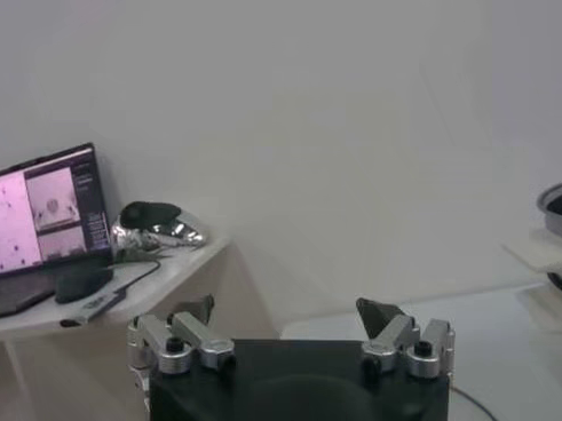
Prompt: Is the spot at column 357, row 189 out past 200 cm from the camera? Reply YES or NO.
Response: NO

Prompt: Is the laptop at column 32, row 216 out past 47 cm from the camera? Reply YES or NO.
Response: YES

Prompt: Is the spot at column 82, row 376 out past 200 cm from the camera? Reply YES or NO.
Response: NO

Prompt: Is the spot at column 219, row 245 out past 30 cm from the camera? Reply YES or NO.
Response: YES

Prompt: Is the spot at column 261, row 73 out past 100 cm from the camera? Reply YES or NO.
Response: NO

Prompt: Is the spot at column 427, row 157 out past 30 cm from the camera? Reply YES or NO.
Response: YES

